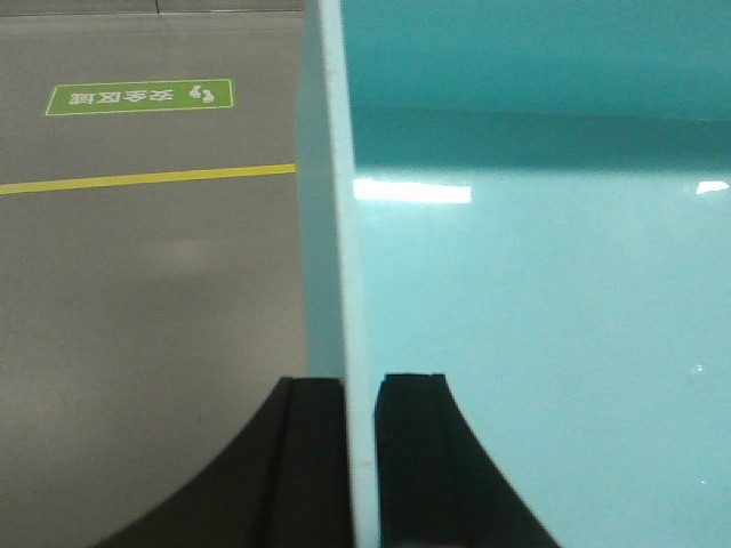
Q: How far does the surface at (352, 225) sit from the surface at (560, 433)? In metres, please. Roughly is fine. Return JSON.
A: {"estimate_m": 0.14}
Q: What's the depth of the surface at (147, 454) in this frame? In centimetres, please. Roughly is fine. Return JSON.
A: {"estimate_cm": 129}
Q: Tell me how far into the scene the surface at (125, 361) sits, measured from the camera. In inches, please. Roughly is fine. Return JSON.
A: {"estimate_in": 43}
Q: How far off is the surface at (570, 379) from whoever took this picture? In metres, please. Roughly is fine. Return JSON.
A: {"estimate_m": 0.21}
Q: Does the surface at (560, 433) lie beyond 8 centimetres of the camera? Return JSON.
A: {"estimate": true}
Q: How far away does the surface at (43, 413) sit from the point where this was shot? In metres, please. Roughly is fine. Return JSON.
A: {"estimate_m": 1.33}
